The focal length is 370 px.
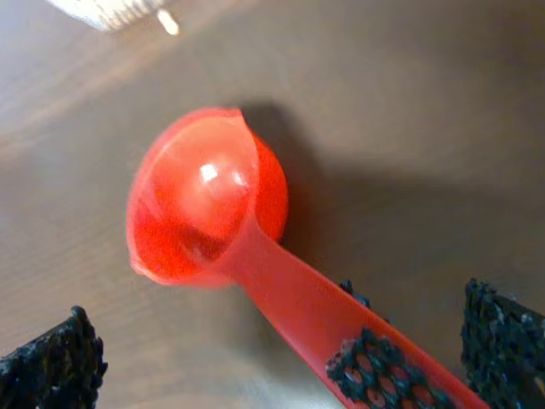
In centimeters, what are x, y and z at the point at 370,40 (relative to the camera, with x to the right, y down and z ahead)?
(4.2, -6.9, 15.6)

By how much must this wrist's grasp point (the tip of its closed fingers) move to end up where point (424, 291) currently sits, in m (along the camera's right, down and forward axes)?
(0.052, -0.005, 0.029)

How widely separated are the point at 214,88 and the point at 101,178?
8.1 cm

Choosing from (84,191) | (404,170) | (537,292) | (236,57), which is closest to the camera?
(537,292)

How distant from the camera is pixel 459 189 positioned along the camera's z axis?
0.418ft

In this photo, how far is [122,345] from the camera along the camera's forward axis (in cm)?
17.0

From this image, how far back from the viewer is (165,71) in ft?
0.66

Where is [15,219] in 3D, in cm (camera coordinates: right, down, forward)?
(-16.0, 1.0, 22.5)

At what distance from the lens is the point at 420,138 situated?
0.14 meters

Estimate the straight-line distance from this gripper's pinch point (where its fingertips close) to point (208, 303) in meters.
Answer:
0.07

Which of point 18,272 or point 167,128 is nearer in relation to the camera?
point 167,128

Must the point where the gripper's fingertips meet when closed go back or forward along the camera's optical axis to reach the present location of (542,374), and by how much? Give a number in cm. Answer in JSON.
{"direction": "back", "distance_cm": 3.0}

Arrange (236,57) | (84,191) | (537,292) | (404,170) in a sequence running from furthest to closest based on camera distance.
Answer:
(84,191)
(236,57)
(404,170)
(537,292)

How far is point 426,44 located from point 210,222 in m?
0.11

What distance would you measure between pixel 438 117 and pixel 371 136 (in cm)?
2.5

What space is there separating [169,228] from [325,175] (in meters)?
0.07

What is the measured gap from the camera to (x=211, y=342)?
15.2cm

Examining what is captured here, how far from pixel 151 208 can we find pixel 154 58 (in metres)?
0.11

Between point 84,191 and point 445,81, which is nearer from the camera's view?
point 445,81

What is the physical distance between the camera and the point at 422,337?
0.398ft

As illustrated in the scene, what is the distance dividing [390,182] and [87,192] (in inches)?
6.34

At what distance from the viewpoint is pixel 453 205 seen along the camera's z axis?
0.13 meters

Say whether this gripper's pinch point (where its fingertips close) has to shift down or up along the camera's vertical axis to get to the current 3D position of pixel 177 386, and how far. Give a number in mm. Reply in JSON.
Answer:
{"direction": "down", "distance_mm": 42}

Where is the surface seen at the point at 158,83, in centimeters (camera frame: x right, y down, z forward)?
(-6.3, -6.7, 20.2)

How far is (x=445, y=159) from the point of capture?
0.432ft

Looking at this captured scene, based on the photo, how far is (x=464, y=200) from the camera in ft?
0.41

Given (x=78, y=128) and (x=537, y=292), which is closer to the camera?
(x=537, y=292)
